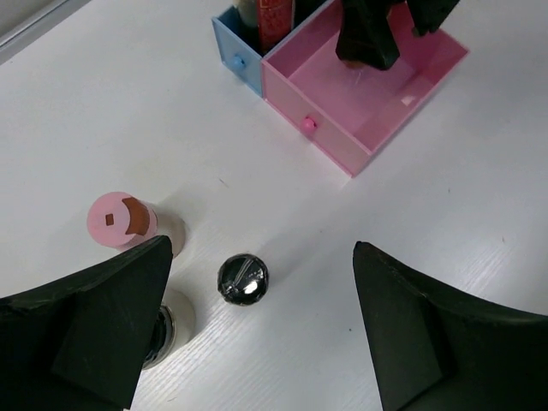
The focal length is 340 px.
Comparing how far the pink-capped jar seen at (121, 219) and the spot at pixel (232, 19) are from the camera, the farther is the spot at pixel (232, 19).
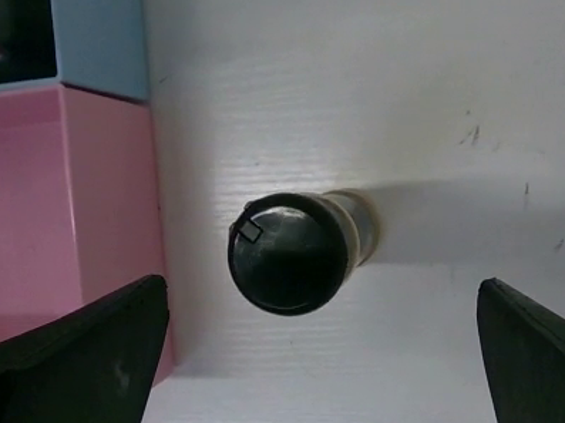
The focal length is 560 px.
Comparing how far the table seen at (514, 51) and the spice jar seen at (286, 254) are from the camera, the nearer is the spice jar.
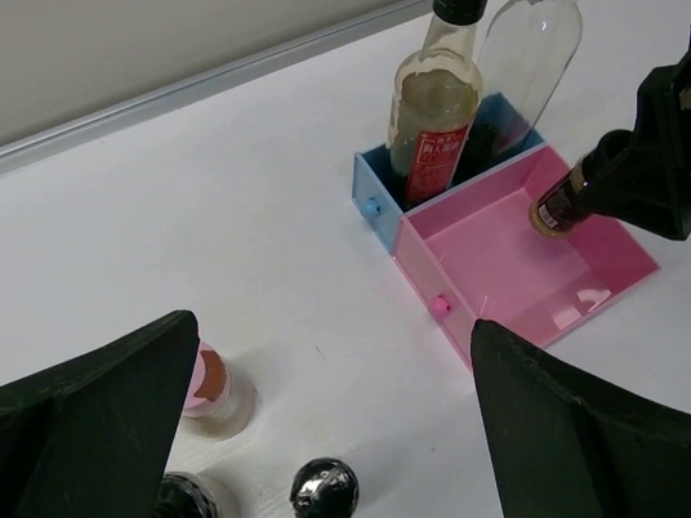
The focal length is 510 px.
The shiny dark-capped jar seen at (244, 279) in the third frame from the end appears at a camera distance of 0.263 meters.
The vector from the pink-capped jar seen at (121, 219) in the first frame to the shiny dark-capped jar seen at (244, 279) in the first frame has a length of 0.112 meters.
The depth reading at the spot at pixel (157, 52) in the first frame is 0.428 meters.
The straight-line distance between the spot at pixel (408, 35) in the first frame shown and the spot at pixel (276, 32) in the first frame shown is 0.155 meters.
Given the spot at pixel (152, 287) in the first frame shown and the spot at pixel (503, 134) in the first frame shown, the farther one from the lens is the spot at pixel (503, 134) in the first frame shown.
